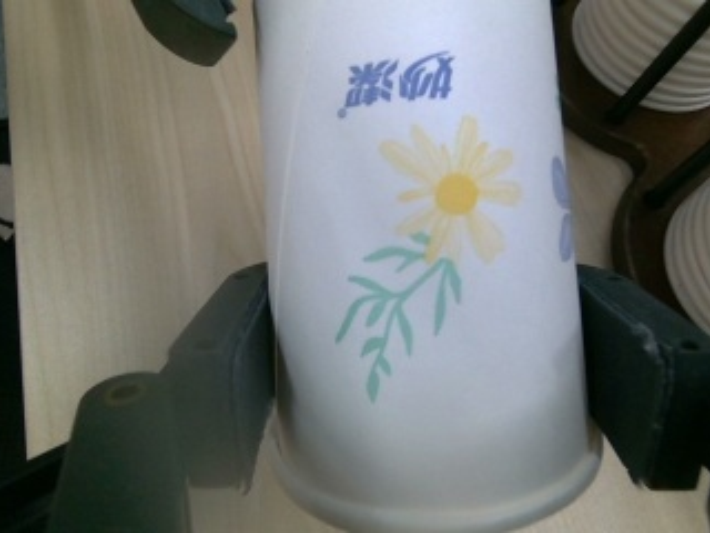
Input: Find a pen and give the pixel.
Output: Pen not found
Input: Compute the depth of the paper cup seen at (431,276) in camera coordinates.
Output: 0.058 m
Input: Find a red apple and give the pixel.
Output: Red apple not visible
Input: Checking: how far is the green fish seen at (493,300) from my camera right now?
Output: Green fish not visible
